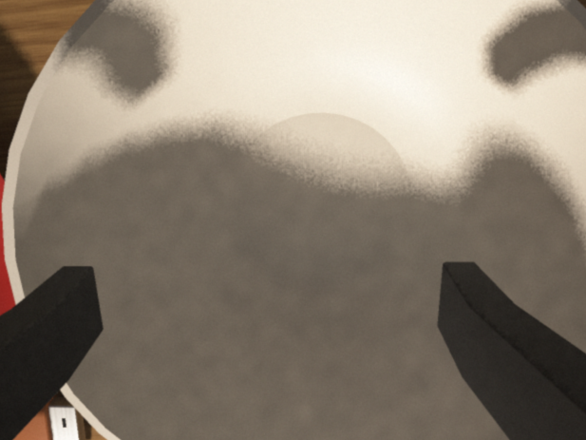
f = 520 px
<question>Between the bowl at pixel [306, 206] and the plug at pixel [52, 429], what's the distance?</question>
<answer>Estimated: 15.4 centimetres.</answer>
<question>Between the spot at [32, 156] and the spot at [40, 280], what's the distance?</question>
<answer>Estimated: 3.9 centimetres.</answer>
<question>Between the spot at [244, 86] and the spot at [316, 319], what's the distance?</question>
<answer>Estimated: 10.0 centimetres.</answer>
